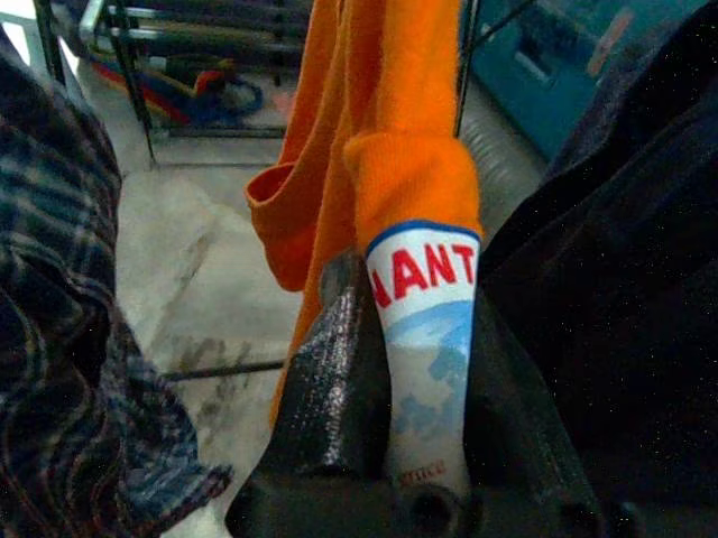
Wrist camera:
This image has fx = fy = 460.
- farther from camera: pixel (415, 68) or pixel (221, 204)?
- pixel (221, 204)
- how about pixel (368, 386), is it farther than 0.04 m from the camera
- yes
- Of pixel (168, 256) and pixel (415, 286), which sits deeper in the scene?
- pixel (168, 256)
- Work out how far pixel (453, 201) is from pixel (415, 68).
- around 0.023 m
- How far away does pixel (453, 201) sit from the point where this was shot?
- around 0.064 m
- Length of the straight line joining pixel (453, 216) and pixel (415, 286)?
- around 0.011 m
- What's the camera's distance to pixel (453, 216)?
- around 0.063 m
